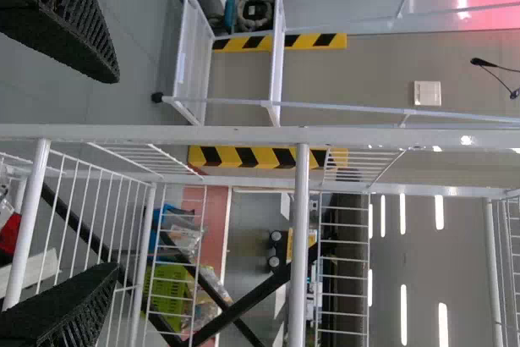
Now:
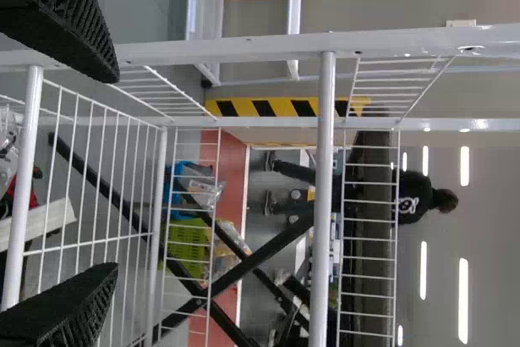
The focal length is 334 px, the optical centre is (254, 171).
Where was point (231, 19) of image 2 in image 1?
[217, 70]
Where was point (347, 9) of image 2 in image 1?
[324, 67]
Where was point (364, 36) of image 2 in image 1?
[316, 135]
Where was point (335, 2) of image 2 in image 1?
[314, 59]
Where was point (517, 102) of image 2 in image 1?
[479, 157]
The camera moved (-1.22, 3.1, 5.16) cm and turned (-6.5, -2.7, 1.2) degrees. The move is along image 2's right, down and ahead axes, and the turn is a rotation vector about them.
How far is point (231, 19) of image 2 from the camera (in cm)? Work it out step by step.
In image 1: (217, 70)
Lens distortion: small
With the camera's turn undone = (217, 70) rotated by (6.5, 2.7, -1.2) degrees = (229, 28)
Shift in y = 28 - 19 = 9 px, too small to triangulate
Estimated depth ≈ 168.7 cm
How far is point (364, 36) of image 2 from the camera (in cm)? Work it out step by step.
In image 1: (316, 135)
Lens distortion: small
With the camera's turn undone = (316, 135) rotated by (6.5, 2.7, -1.2) degrees = (333, 94)
Shift in y = 94 - 36 = 58 px
Pixels from centre = 94 - 171 = -77 px
Depth = (focal length * move down - pixels from centre * move ahead) / shift = (334 * 3.1 - (-77) * 5.16) / 58 = (1035.4 - (-397.32)) / 58 = 1432.72 / 58 = 24.7 cm
